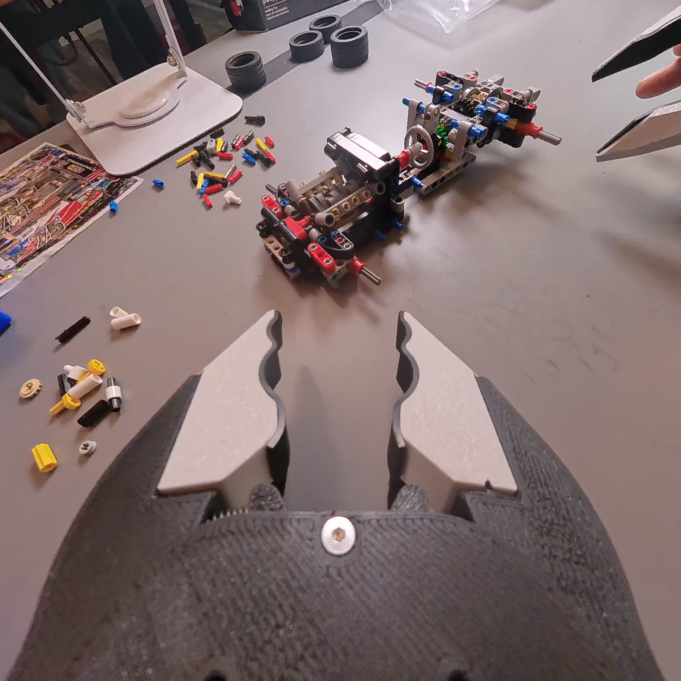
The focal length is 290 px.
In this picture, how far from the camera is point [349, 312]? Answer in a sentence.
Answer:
The camera is separated from point [349, 312] by 18.7 cm.
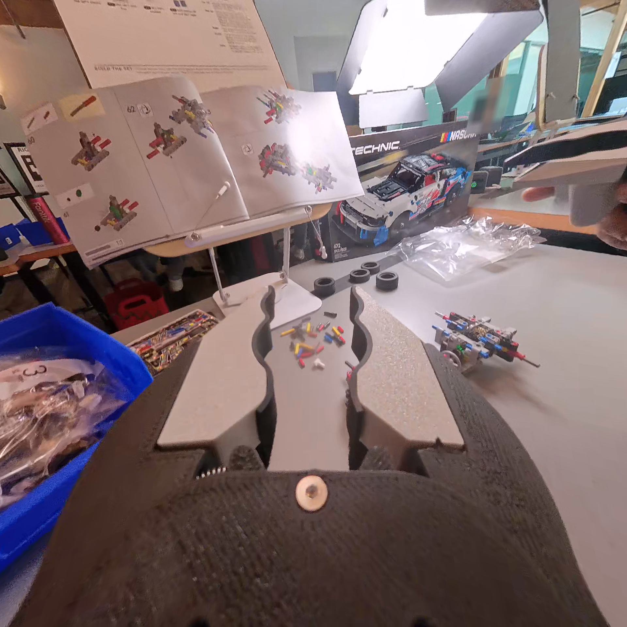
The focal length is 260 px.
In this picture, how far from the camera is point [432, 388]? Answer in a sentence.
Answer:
The camera is separated from point [432, 388] by 7.7 cm.
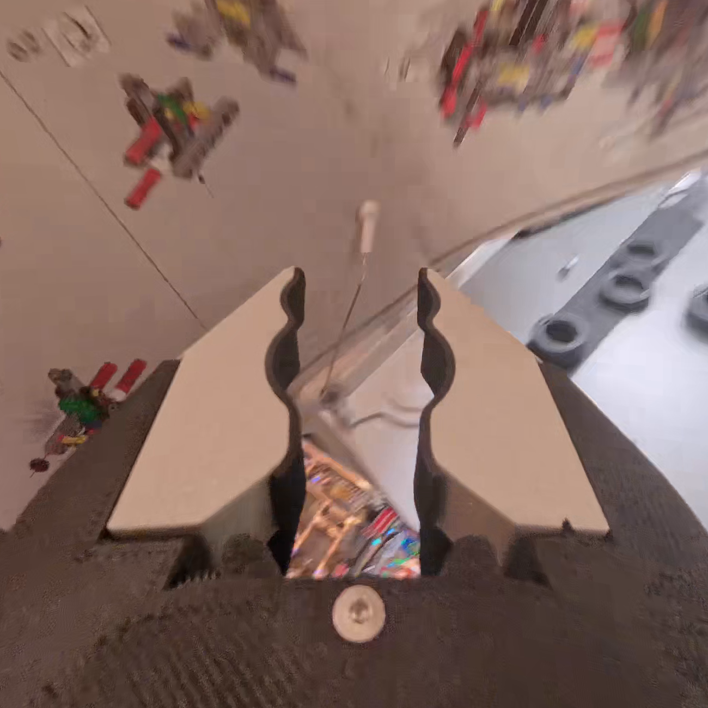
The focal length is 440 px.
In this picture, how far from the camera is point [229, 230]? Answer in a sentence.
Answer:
The camera is separated from point [229, 230] by 18.5 cm.
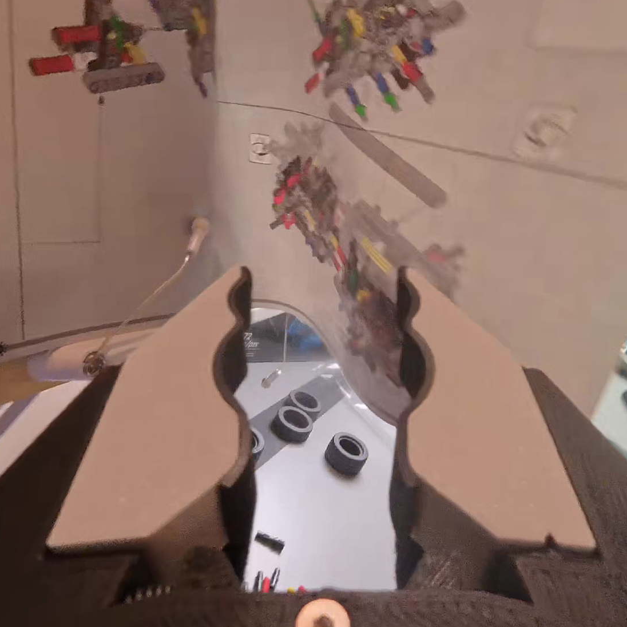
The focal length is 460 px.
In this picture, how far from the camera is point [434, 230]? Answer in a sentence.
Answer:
The camera is separated from point [434, 230] by 15.1 cm.
